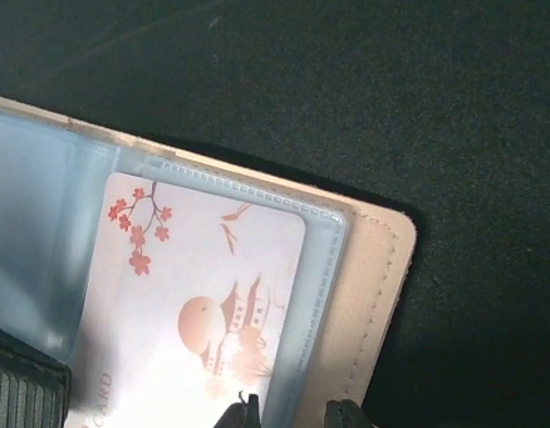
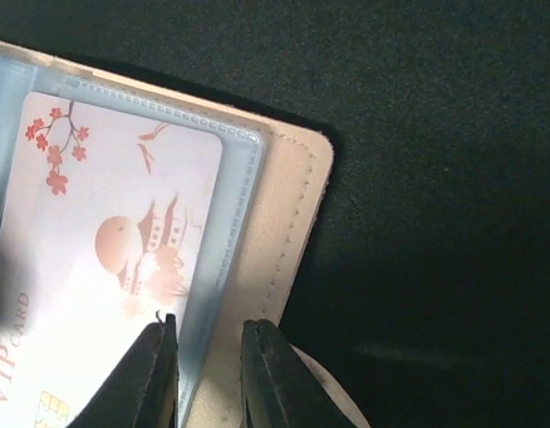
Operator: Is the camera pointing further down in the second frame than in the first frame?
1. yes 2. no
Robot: 1
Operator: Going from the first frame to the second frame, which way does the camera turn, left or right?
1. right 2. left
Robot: 1
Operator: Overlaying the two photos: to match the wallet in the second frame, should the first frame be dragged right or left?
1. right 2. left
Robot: 2
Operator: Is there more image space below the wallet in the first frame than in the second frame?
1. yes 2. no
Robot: 2
